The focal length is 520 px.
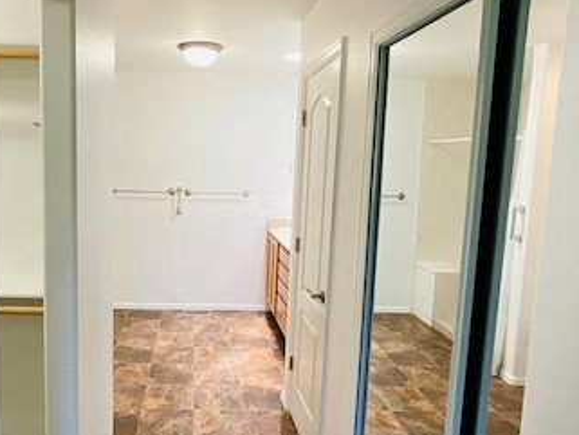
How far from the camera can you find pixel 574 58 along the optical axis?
1255 millimetres

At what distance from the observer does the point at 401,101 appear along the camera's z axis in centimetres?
186

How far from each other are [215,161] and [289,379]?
2.43 m

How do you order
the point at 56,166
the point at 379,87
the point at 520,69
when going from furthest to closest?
the point at 379,87 > the point at 56,166 > the point at 520,69

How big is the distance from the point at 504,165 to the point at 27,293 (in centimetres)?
192

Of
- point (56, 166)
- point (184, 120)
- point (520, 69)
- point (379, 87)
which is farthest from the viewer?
point (184, 120)

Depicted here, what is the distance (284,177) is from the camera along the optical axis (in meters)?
5.10

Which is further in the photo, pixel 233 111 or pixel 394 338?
pixel 233 111

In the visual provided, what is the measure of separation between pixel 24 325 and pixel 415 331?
170 cm

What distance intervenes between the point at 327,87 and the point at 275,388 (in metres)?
2.06

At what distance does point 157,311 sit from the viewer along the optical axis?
16.2 feet

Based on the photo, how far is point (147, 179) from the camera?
191 inches

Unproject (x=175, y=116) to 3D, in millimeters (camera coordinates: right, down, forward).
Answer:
(-1118, -974, 4838)

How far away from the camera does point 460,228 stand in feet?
4.79

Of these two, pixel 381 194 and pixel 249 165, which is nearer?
pixel 381 194

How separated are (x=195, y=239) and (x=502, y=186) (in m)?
4.00

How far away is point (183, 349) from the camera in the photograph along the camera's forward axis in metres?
4.05

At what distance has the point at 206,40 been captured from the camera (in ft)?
11.6

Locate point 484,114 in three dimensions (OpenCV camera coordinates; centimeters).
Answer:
(43, -24, 128)

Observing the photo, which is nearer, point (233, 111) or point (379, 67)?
point (379, 67)

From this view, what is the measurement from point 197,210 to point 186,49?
1.78 m

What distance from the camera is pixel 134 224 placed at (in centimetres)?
489

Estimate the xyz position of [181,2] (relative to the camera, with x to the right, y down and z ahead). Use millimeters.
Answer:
(-590, -1144, 2679)
